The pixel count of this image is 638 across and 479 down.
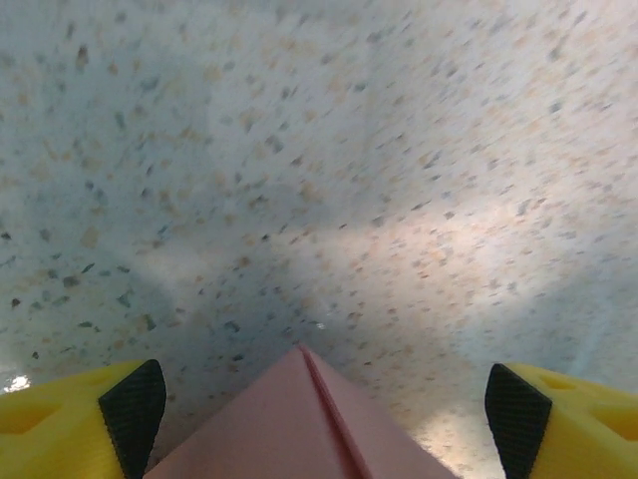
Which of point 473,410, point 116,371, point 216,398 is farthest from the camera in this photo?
point 473,410

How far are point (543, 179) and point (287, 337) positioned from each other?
10.9 cm

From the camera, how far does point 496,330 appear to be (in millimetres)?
158

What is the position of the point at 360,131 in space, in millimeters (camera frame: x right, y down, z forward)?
(12, -30, 108)

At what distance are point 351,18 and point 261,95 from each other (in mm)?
31

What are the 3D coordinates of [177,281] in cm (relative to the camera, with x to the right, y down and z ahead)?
(-3.7, 1.1, 10.0)

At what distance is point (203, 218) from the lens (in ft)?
0.322

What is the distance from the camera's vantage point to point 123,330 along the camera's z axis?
0.323 feet

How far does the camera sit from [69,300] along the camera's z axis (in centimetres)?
9.1

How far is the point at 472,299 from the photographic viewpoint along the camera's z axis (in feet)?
0.480

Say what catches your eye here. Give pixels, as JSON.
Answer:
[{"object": "box", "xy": [300, 424]}]

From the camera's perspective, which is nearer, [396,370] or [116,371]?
[116,371]

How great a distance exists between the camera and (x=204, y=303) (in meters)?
0.105

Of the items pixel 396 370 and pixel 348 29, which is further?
pixel 396 370

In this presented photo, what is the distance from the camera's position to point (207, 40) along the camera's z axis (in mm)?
87

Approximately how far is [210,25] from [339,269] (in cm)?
7.3

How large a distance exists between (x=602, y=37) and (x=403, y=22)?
0.082 metres

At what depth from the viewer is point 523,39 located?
0.121 metres
